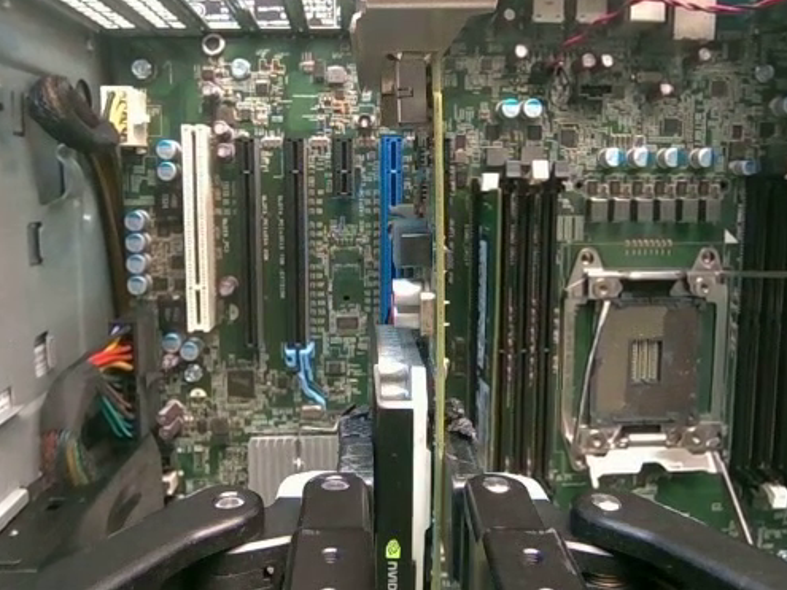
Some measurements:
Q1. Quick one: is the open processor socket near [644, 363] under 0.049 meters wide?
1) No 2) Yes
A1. 1

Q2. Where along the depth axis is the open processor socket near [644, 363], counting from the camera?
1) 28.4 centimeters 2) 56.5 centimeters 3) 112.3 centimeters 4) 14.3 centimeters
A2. 1

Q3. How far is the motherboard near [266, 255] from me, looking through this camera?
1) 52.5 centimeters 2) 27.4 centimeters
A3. 2

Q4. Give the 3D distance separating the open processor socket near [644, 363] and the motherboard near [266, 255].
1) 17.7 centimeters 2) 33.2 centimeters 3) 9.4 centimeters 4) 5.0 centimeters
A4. 1

